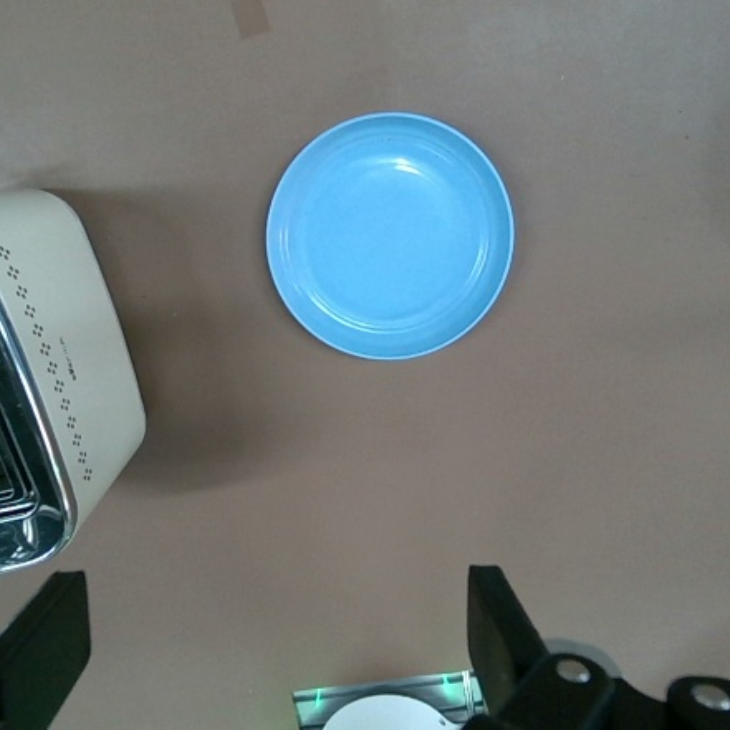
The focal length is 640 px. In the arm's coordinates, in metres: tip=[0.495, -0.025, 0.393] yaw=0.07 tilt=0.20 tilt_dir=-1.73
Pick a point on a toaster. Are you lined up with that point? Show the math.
Toaster: pixel (62, 350)
Where the gripper would land: (331, 283)
Offset right in the picture ≈ -0.181 m
Offset up in the picture ≈ -0.020 m
Picture right, in the arm's axes = (cos(yaw), sin(yaw)) = (cos(0.07), sin(0.07)) = (0.998, 0.070)
Picture up, in the arm's axes = (-sin(yaw), cos(yaw)) = (-0.070, 0.998)
Move = offset right · picture right + offset up · picture up = -0.181 · (0.998, 0.070) + (-0.020) · (-0.070, 0.998) = (-0.179, -0.033) m
Goal = tip + move = (0.495, -0.025) + (-0.179, -0.033) = (0.316, -0.058) m
Distance to move = √((-0.179)² + (-0.033)²) = 0.182 m
Lined up (within 0.02 m)? 0.182 ≥ 0.02, so no
